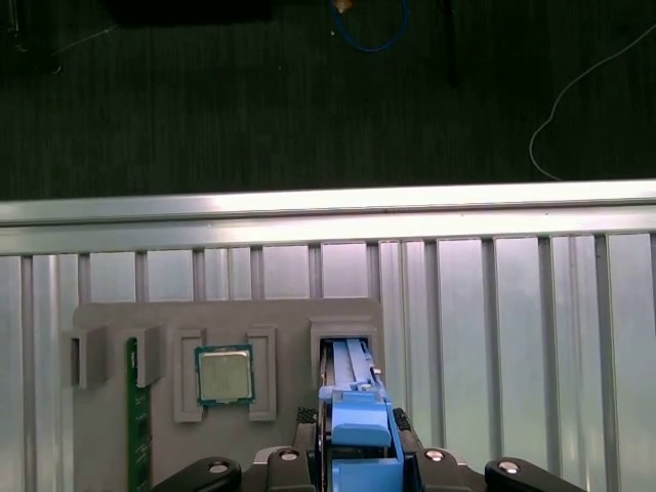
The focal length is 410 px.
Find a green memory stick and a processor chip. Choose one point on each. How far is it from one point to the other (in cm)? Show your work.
Green memory stick: pixel (131, 411), depth ≈ 24.6 cm
Processor chip: pixel (223, 374), depth ≈ 25.5 cm
Difference in the image plane ≈ 5.8 cm
Depth difference = 25.5 − 24.6 = 0.9 cm
Distance = √(difference in the image plane² + depth difference²) = √(5.8² + 0.9²) = 5.9 cm
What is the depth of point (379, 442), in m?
0.118
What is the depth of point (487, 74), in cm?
112.4
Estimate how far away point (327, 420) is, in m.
0.132
